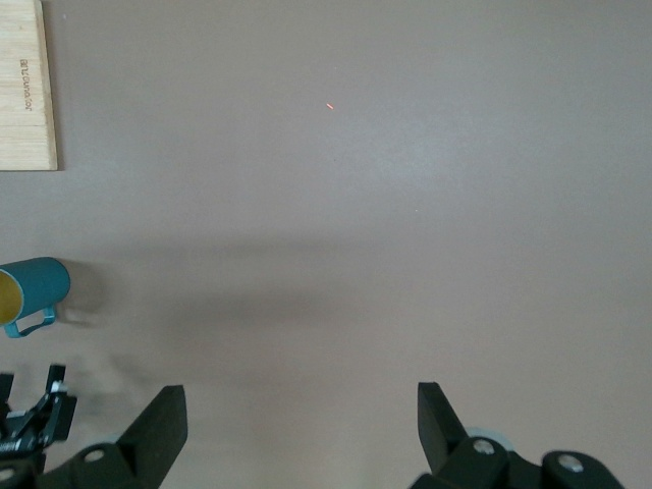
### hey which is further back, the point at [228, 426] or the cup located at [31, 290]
the point at [228, 426]

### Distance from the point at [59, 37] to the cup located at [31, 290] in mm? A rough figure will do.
365 millimetres

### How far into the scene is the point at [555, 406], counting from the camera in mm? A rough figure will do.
611 millimetres

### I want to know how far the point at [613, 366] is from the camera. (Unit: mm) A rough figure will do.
597 millimetres

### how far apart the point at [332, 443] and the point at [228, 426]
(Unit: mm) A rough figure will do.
172 millimetres

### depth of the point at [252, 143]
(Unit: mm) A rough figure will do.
574 millimetres

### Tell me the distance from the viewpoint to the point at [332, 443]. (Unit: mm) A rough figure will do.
636 millimetres

